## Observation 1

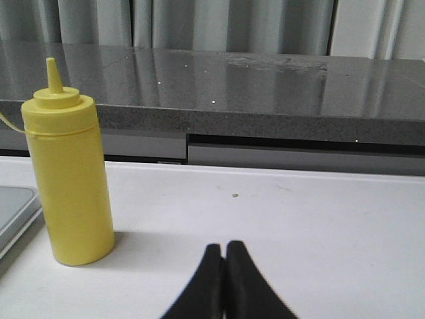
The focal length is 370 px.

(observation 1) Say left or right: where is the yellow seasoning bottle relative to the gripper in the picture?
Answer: Left
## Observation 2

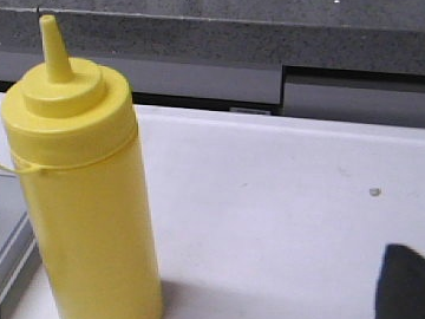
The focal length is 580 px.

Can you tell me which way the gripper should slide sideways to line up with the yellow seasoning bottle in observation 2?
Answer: Left
